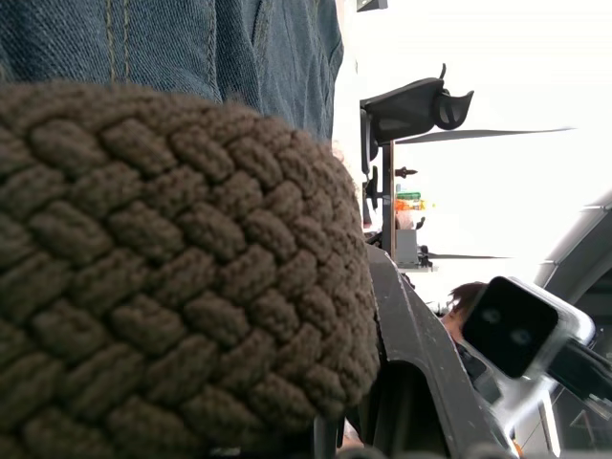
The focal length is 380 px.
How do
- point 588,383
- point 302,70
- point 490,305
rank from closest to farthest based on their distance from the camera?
1. point 588,383
2. point 490,305
3. point 302,70

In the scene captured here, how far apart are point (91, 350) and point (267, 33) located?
20.3 centimetres

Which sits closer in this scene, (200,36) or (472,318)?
(200,36)

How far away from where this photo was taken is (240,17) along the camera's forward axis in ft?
0.534

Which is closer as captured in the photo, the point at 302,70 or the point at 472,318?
the point at 472,318

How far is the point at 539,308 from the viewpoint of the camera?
0.661 feet

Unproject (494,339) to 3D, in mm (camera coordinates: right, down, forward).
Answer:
(103, 60, 203)

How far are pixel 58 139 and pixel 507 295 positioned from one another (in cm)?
22.7

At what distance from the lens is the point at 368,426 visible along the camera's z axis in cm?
6.6

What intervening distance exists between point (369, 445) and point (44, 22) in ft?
0.354

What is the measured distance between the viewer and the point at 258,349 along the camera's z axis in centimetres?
5.2

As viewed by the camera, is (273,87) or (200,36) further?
(273,87)

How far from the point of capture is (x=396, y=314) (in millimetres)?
67

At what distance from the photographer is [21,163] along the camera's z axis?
44mm

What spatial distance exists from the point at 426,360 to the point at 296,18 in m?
0.268

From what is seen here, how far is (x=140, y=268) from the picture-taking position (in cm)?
4.7

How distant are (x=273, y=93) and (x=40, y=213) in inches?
7.62

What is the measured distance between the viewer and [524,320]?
0.664ft

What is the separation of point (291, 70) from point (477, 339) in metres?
0.205

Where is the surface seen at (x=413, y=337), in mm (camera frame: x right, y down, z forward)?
(18, 18, 64)

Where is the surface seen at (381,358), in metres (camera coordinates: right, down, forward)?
(0.013, 0.021, 0.062)

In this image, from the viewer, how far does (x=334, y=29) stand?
0.368 meters

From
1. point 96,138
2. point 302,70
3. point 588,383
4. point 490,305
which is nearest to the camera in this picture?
point 96,138
